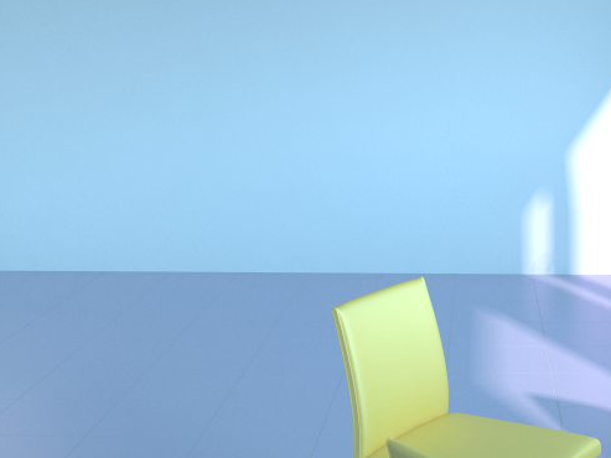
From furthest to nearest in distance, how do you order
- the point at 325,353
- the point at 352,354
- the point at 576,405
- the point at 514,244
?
the point at 514,244 → the point at 325,353 → the point at 576,405 → the point at 352,354

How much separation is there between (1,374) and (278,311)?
1342mm

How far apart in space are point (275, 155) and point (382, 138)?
22.7 inches

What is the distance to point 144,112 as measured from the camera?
5926 mm

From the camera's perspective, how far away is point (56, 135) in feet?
19.9

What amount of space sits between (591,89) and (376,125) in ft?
3.60

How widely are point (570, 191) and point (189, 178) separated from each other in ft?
6.59

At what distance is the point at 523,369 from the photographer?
4.15 metres

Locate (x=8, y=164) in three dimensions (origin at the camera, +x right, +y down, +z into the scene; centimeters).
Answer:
(-167, -37, 615)

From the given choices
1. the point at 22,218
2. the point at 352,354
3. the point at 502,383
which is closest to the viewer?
the point at 352,354

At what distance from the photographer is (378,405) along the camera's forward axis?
8.09 ft

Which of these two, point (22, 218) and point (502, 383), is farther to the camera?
point (22, 218)

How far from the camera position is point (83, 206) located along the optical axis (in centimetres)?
610

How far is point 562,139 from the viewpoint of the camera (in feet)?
18.2

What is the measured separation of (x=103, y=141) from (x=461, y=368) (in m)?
2.68

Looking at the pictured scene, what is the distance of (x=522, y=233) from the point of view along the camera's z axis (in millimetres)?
5622

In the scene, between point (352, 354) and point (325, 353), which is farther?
point (325, 353)

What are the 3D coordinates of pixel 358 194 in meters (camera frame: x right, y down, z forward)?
(0.28, -0.18, 5.76)

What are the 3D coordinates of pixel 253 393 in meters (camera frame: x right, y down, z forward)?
(-0.19, 0.60, 4.01)

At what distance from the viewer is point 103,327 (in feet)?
16.3

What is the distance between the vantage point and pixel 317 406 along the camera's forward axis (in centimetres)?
384

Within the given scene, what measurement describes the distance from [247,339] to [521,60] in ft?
6.80

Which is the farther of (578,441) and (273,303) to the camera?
(273,303)
